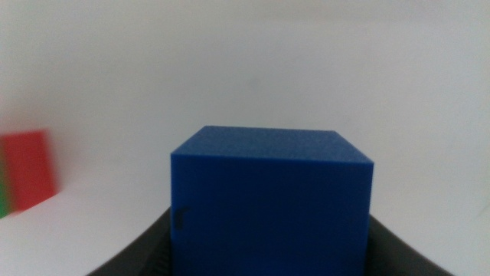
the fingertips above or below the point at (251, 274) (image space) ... Above.
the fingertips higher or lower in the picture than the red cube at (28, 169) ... Lower.
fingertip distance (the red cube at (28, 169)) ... 7.4 in.
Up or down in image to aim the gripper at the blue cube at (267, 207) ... Up.
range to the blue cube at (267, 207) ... 3.7 in.
